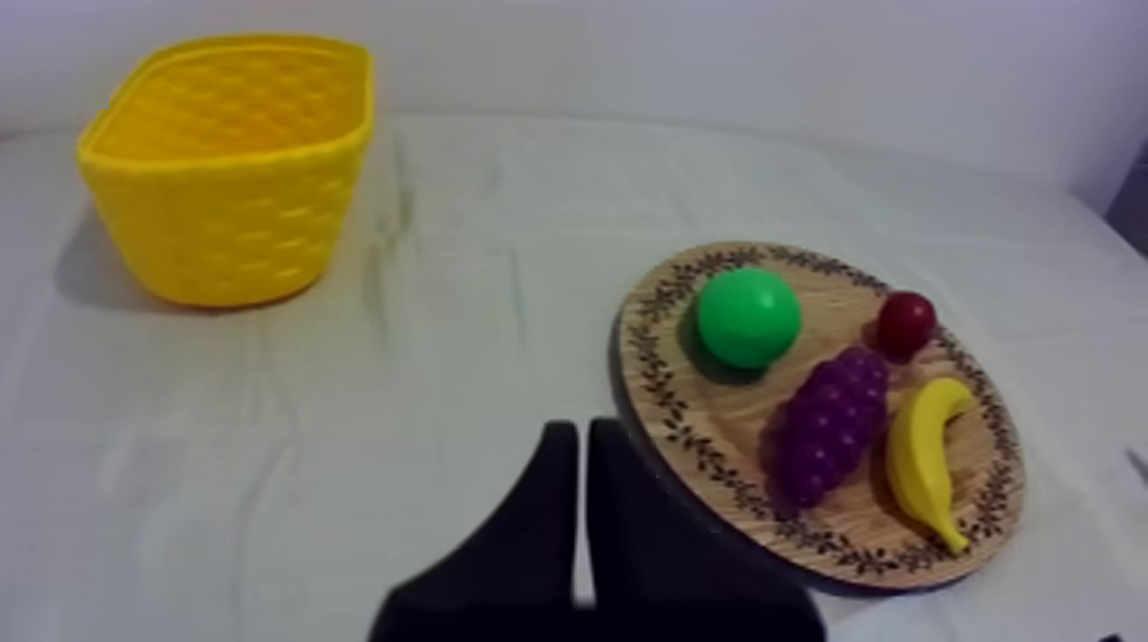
Q1. To narrow the gap between the banana at column 928, row 456 and the green pear at column 750, row 316 by nudging only the green pear at column 750, row 316, which side of the green pear at column 750, row 316 do you touch, left or right, in the camera's view?
A1. left

Q2. Which side of the banana at column 928, row 456 needs a block so the green pear at column 750, row 316 can't slide sideways into it, left or right, from the camera's view?
A2. left

Q3. Moving the yellow basket at column 231, row 168 away from the photo's centre by pushing: which side is the pusher on, right or left?
A3. right

Q4. Which side of the purple grapes at column 827, row 419 would you tap to send it toward the middle of the picture, right or left?
A4. right

Q5. With y measured upward from the image's bottom edge, is the y of the green pear at column 750, row 316 greater than the y of the purple grapes at column 827, row 419?
A5. yes

